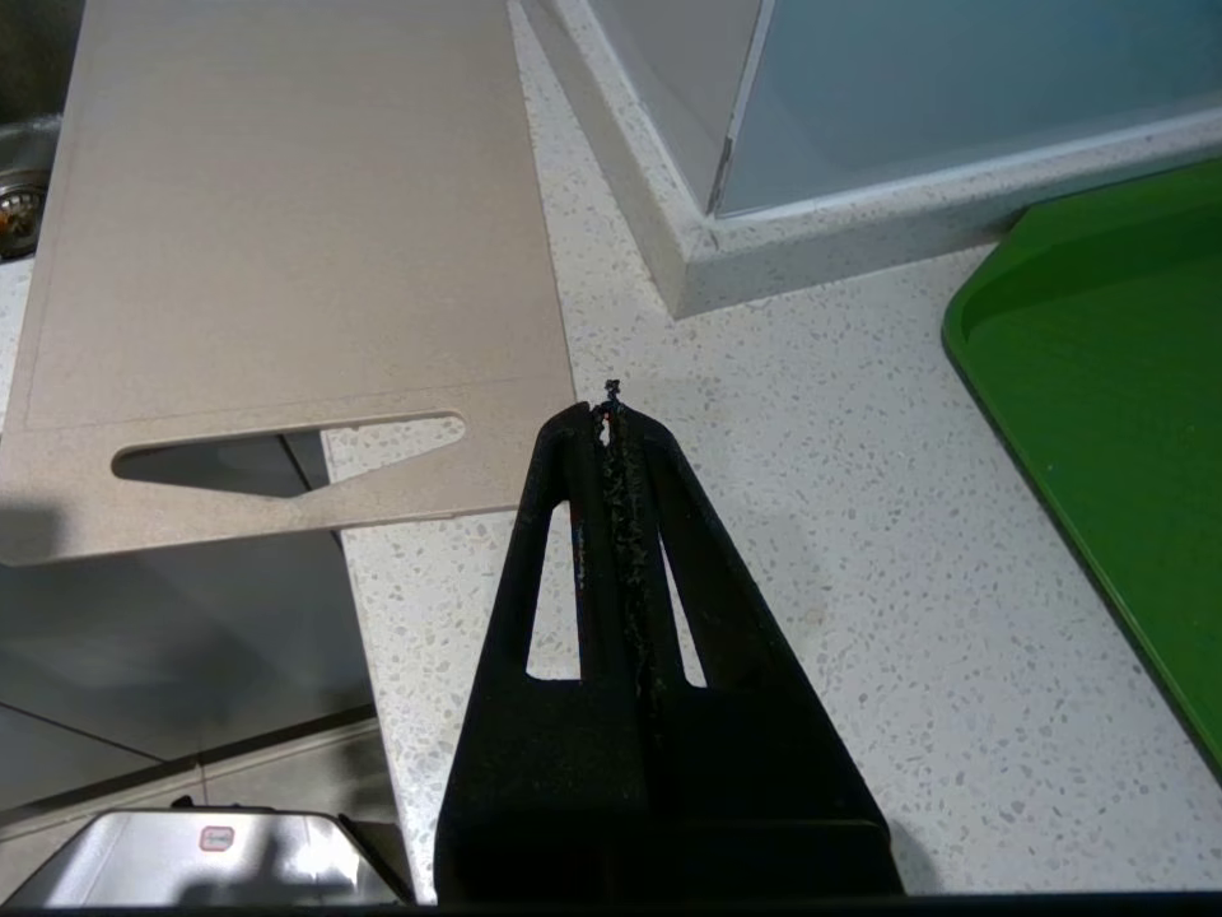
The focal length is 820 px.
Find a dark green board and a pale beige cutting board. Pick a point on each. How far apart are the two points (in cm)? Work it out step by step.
Dark green board: at (1141, 320), depth ~ 37.4 cm
Pale beige cutting board: at (293, 284), depth ~ 37.9 cm
Difference across the image ~ 39.2 cm
Depth difference = 37.9 - 37.4 = 0.5 cm
Total distance = sqrt(difference across the image**2 + depth difference**2) = sqrt(39.2**2 + 0.5**2) = 39.2 cm
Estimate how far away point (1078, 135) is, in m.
0.369
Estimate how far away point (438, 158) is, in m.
0.409
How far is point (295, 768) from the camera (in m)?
1.093
